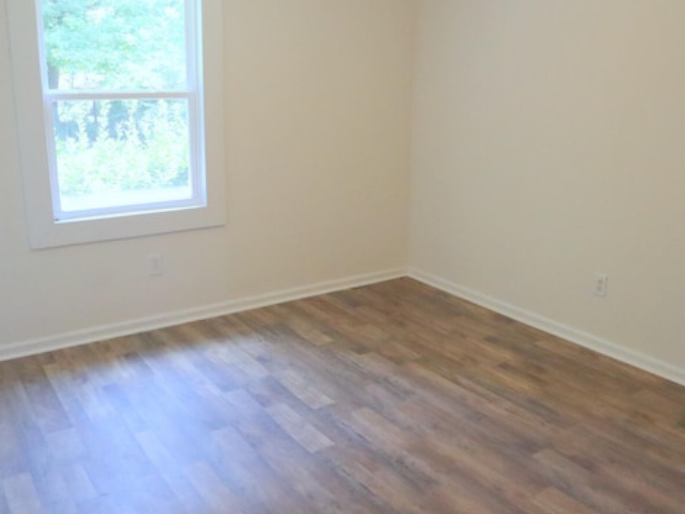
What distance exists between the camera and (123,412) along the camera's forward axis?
9.49 feet

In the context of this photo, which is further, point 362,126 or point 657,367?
point 362,126

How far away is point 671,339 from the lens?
129 inches

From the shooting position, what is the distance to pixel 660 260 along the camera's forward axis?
10.7 feet

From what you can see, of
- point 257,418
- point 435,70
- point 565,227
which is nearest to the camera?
point 257,418

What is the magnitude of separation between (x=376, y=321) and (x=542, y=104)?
1578 millimetres

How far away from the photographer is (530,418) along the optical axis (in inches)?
114

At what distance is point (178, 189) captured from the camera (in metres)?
3.86

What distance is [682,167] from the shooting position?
3091mm

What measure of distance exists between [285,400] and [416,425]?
612mm

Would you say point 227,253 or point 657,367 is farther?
point 227,253

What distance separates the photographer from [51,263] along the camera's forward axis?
3.44 m

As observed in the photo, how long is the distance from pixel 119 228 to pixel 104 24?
1.05 meters

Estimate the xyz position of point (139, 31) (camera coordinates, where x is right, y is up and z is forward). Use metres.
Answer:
(-1.07, 1.20, 3.52)

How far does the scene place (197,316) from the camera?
13.0 feet

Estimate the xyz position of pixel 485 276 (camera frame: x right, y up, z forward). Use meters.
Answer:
(0.92, -0.13, 4.25)

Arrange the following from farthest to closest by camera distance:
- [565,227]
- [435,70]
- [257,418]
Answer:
[435,70], [565,227], [257,418]

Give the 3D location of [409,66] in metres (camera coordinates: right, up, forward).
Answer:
(0.46, 1.30, 4.49)

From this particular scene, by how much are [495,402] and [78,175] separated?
2411mm

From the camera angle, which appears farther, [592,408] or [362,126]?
[362,126]

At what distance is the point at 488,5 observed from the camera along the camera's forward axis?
12.8 feet

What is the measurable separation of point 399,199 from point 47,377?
256 cm

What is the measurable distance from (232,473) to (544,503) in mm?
1126
